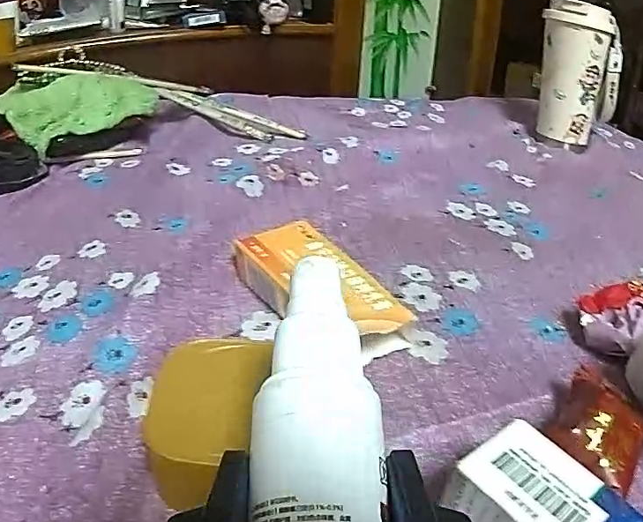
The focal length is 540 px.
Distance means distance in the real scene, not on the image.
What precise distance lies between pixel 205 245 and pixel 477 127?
1.393 feet

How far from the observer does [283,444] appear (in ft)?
0.340

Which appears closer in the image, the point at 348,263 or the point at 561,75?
the point at 348,263

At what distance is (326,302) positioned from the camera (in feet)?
0.448

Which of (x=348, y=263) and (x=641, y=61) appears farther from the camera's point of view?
(x=641, y=61)

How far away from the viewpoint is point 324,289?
0.141m

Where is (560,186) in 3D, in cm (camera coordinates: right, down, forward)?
(23.2, -7.7, 49.1)

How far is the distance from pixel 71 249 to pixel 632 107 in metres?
3.306

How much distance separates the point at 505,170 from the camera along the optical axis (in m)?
0.507

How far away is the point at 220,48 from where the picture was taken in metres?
0.744

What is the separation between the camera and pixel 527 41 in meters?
3.893

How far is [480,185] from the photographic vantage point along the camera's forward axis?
46.4cm

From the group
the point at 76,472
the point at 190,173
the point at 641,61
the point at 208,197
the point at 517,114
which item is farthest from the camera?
the point at 641,61

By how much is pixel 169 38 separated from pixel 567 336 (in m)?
0.661

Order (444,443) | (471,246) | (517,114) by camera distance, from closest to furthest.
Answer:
(444,443), (471,246), (517,114)

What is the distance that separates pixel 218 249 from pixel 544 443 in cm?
22.7

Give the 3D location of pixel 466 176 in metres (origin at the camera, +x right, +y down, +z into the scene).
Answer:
(0.131, -0.078, 0.479)

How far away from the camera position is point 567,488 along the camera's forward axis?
148 mm

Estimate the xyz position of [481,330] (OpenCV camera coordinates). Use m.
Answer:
(0.085, 0.036, 0.280)

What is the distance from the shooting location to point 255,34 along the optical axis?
2.477 ft

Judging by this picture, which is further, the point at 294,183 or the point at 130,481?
the point at 294,183

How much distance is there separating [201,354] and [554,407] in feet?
0.525

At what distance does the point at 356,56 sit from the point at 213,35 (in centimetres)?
24.2
